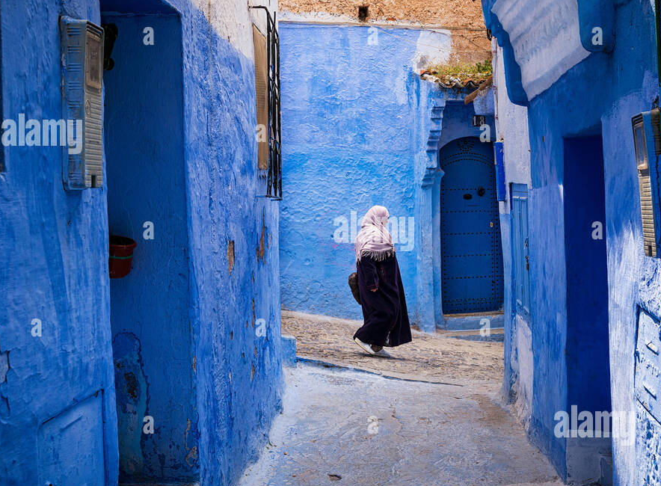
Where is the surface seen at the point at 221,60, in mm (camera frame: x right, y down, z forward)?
(-667, -1121, 4885)

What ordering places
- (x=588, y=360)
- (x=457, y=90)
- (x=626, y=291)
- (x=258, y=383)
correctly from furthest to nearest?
(x=457, y=90) → (x=258, y=383) → (x=588, y=360) → (x=626, y=291)

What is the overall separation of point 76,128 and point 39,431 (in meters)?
0.98

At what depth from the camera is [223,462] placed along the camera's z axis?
4.49 metres

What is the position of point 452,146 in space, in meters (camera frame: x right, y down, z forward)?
(1.92, -1.52, 12.22)

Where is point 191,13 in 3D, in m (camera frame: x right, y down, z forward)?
(-0.74, -1.22, 4.21)

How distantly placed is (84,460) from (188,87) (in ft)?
6.88

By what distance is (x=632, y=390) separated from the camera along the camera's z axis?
11.4 ft

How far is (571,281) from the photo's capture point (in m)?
4.83

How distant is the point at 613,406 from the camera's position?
152 inches

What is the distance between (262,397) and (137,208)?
234 centimetres

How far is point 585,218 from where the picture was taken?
15.9 ft

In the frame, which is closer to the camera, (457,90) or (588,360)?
(588,360)

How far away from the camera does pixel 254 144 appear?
596 cm

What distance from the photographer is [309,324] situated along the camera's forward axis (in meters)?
10.7

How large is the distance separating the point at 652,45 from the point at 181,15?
2.26 metres

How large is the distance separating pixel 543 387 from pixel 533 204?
136 cm

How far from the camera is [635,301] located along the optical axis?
341cm

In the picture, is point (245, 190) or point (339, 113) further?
point (339, 113)

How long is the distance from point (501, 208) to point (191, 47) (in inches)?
165

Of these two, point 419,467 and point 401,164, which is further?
point 401,164

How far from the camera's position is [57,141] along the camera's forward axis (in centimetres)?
253

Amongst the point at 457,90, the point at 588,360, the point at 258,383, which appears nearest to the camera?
the point at 588,360
